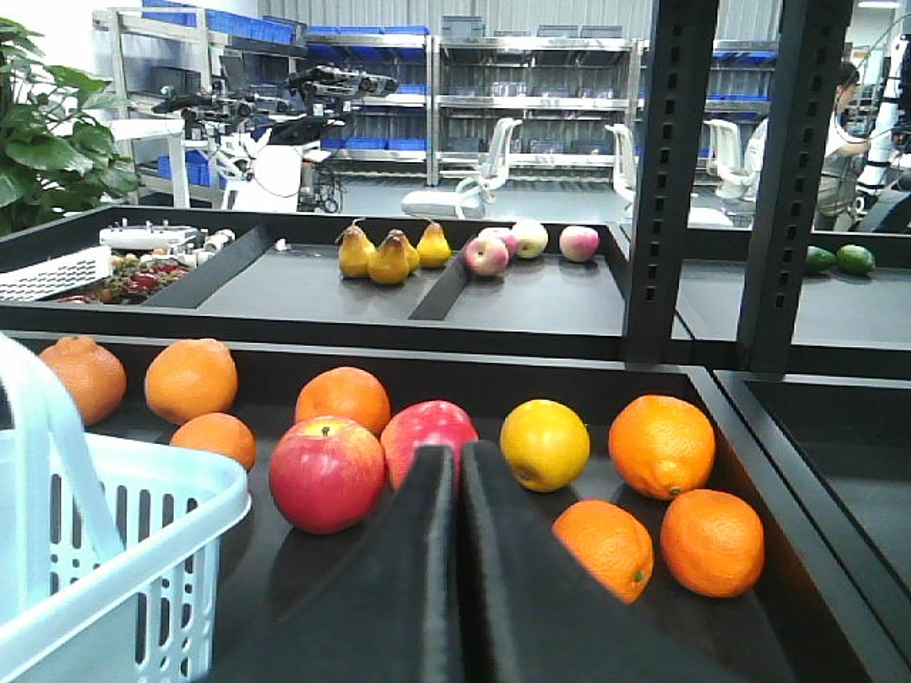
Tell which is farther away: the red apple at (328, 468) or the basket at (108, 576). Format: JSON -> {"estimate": "red apple"}
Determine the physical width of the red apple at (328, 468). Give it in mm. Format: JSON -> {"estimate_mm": 93}
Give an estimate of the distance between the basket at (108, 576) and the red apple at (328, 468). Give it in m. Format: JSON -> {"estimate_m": 0.272}
